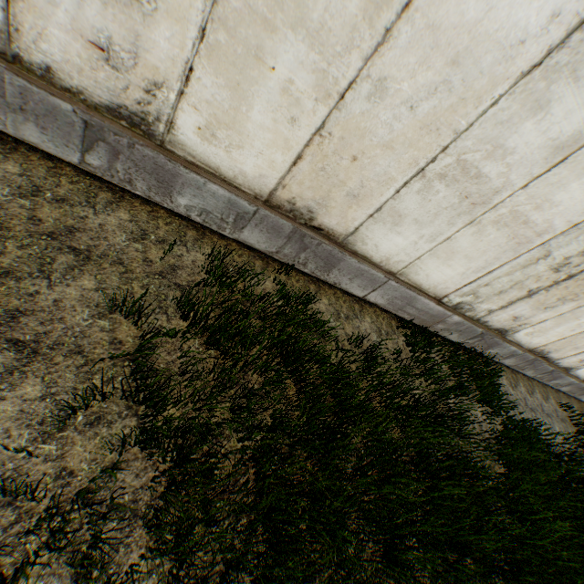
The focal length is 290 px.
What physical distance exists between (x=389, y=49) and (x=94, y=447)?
3.88 m

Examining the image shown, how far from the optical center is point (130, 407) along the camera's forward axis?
2402 mm

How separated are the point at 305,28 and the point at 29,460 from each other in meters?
3.69

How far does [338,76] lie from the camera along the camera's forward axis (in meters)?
2.56

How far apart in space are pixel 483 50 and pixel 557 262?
3.63 metres

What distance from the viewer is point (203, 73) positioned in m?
2.52

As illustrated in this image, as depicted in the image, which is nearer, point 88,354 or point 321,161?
point 88,354

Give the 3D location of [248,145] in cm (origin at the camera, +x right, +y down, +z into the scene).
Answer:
(-45, -151, 302)

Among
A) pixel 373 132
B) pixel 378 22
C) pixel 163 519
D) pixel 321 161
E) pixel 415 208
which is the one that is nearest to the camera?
pixel 163 519

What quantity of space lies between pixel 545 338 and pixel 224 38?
8109 mm

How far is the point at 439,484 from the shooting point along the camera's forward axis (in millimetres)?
3709

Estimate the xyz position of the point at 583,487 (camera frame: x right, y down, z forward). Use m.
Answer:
(5.76, 3.87, 5.77)

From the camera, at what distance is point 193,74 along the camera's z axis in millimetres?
2525

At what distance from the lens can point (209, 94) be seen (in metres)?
2.65

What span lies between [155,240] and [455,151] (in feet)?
11.4

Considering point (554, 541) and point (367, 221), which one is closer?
point (367, 221)

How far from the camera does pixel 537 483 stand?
5.36 m

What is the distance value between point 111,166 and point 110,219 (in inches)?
21.8

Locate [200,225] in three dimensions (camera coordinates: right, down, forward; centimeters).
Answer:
(-124, -90, 396)

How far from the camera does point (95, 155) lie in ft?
9.93

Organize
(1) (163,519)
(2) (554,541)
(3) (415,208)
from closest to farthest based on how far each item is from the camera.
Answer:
(1) (163,519) → (3) (415,208) → (2) (554,541)

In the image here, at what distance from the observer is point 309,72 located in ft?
8.30

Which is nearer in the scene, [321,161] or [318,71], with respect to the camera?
[318,71]
